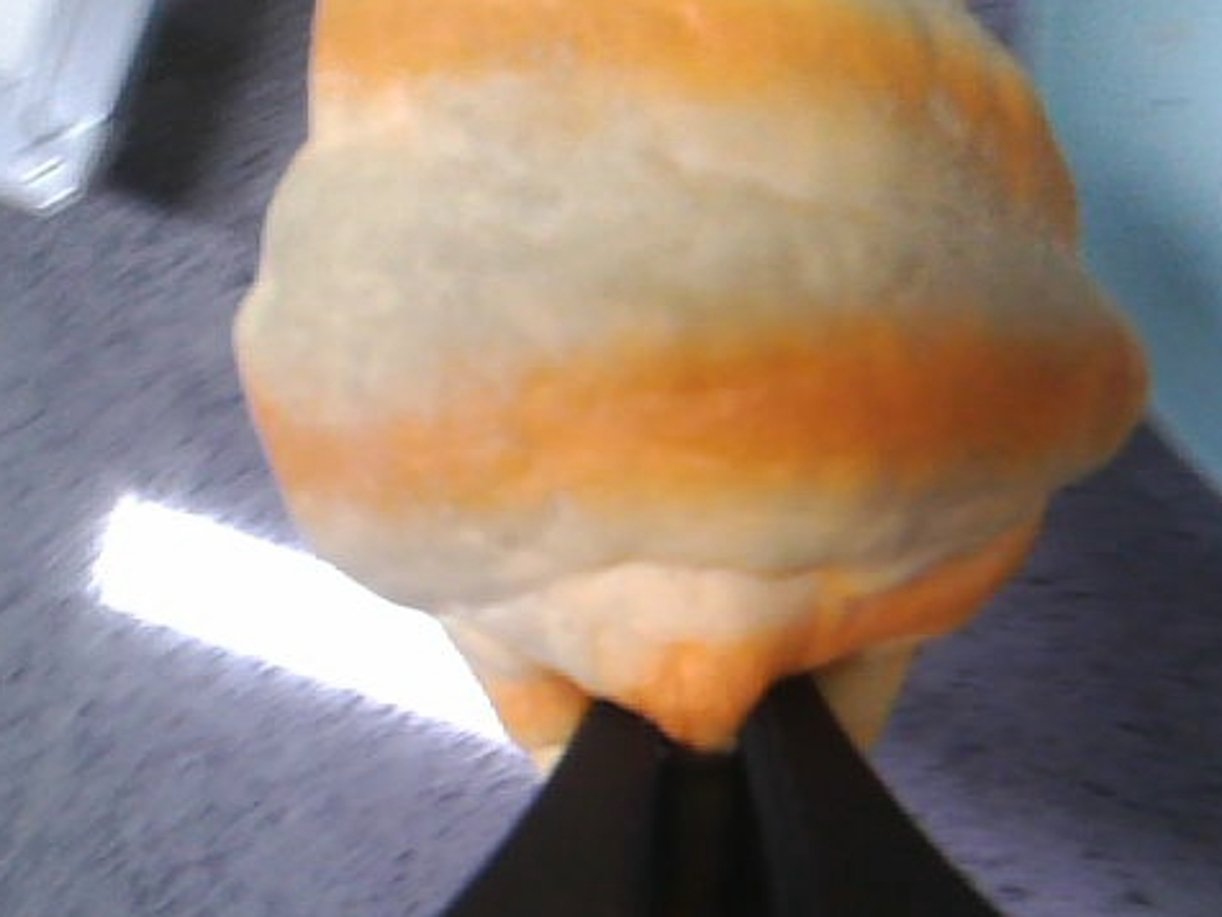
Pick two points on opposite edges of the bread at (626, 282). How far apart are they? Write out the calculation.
Physical span ≈ 7.8 cm
Edge pixels: (258, 282), (1089, 282)
Span in pixels = 1089 − 258 = 831 px
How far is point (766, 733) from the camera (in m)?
0.095
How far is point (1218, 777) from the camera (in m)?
0.255
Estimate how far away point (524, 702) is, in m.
0.107
